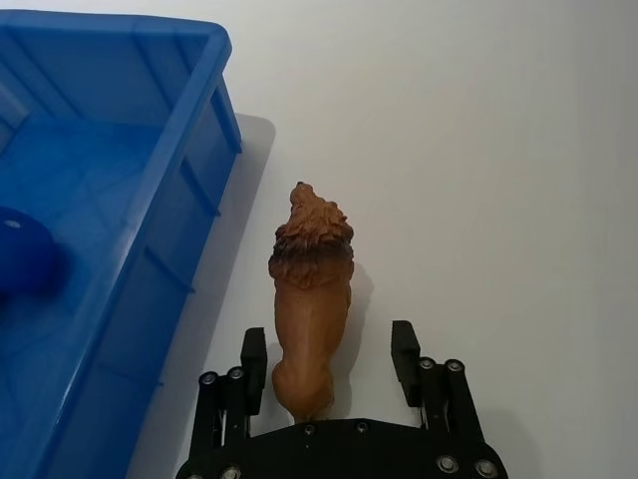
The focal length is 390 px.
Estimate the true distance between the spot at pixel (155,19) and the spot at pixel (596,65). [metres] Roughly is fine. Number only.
0.28
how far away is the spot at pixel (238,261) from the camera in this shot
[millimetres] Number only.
214
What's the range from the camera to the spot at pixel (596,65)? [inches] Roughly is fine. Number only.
10
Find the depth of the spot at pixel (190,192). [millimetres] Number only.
191
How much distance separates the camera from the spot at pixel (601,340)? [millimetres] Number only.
181
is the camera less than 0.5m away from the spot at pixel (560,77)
yes
